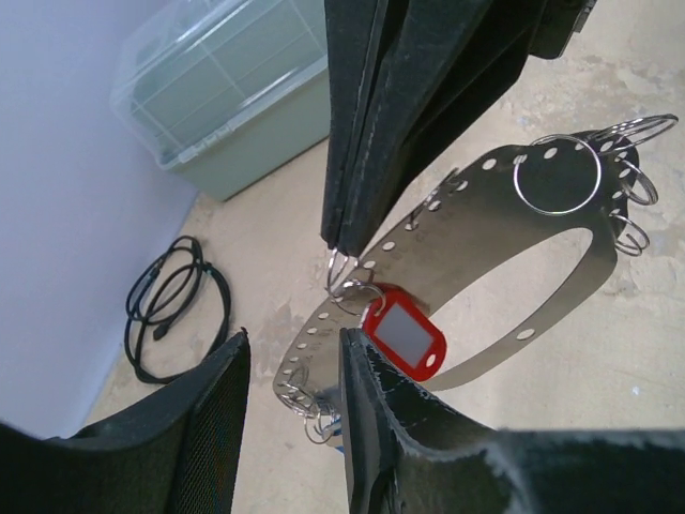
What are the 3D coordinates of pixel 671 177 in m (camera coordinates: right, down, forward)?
(0.277, -0.067, 0.395)

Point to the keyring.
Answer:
(405, 333)

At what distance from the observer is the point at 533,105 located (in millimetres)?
509

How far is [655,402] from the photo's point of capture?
32.1 centimetres

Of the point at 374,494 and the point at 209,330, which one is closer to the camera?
the point at 374,494

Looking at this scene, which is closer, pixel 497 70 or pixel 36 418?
pixel 497 70

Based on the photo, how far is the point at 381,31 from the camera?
0.10 meters

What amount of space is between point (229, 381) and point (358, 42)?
0.270 feet

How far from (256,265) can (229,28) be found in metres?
0.28

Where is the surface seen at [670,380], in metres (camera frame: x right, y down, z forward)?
(0.227, 0.086, 0.323)

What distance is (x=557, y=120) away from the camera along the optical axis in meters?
0.48

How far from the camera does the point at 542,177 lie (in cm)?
13.8

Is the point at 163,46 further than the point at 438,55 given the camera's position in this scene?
Yes

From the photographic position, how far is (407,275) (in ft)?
0.52

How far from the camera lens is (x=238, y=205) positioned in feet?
2.24

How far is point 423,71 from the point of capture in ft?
0.33

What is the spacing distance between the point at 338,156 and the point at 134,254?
65.9 cm

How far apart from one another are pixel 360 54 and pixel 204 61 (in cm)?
49.5
